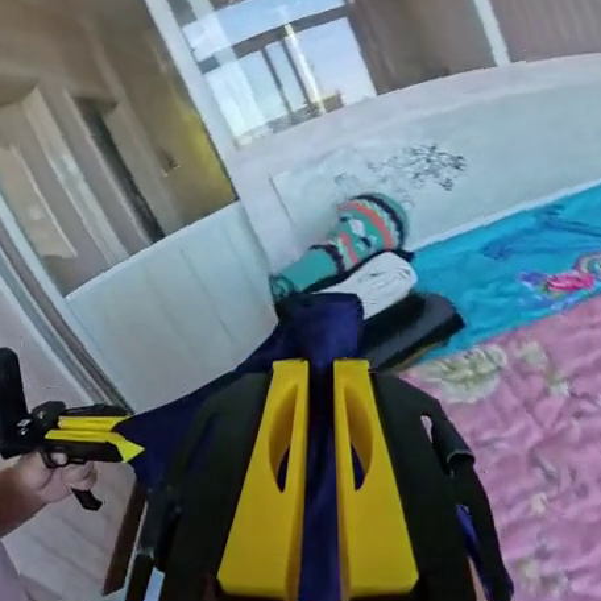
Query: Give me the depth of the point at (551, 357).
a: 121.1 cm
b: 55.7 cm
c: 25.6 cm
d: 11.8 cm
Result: b: 55.7 cm
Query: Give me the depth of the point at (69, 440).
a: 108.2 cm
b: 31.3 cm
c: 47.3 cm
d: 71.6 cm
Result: b: 31.3 cm
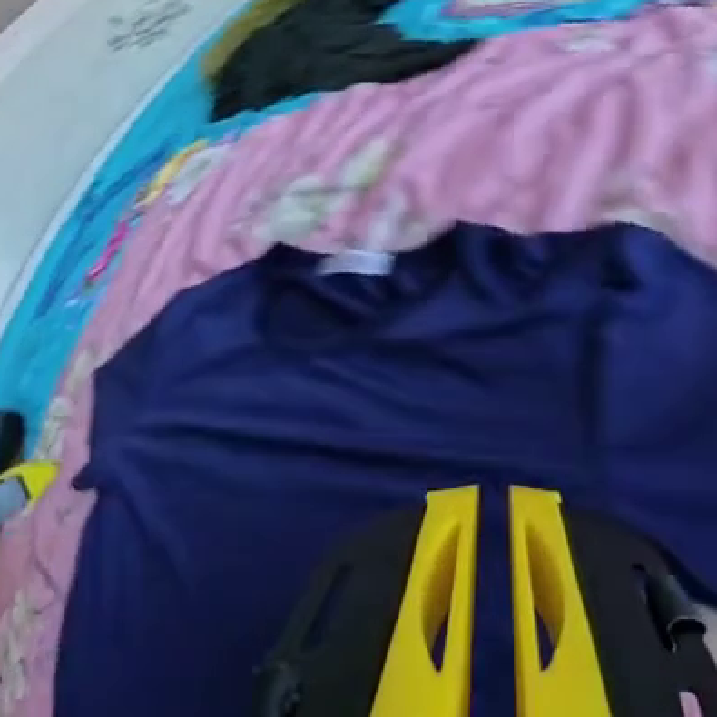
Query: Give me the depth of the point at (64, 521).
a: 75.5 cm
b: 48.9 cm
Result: b: 48.9 cm
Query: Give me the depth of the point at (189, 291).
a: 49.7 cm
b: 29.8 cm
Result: a: 49.7 cm
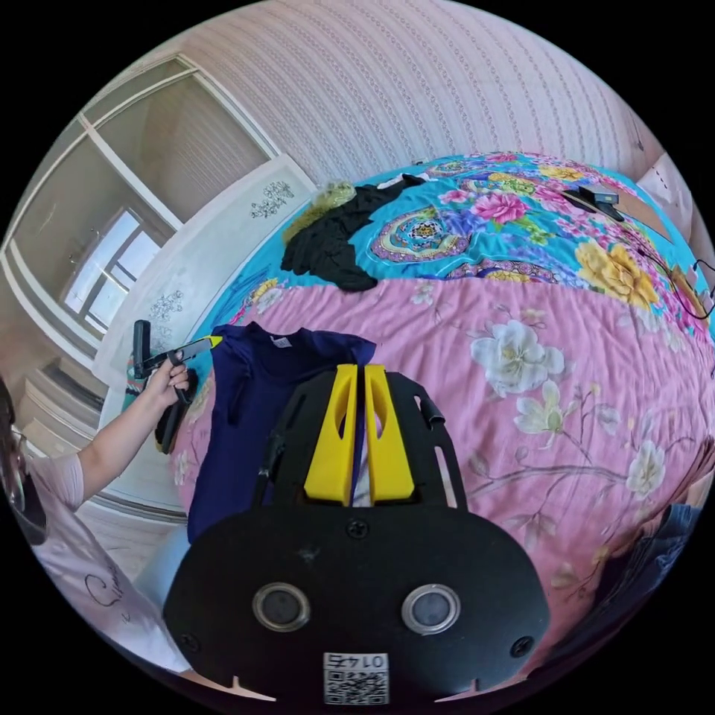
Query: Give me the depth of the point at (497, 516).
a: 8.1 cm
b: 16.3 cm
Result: b: 16.3 cm
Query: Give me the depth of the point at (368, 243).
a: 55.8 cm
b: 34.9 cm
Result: a: 55.8 cm
